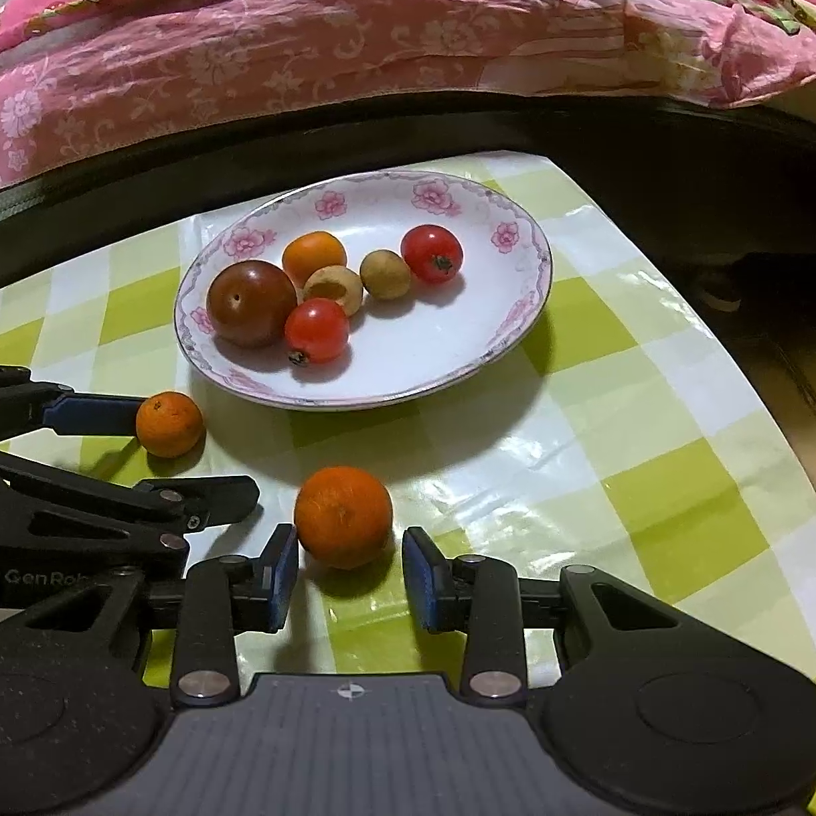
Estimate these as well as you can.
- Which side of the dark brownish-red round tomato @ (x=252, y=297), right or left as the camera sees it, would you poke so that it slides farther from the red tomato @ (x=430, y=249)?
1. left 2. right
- 2
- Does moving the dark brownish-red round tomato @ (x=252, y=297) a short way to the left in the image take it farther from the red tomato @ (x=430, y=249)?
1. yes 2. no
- 1
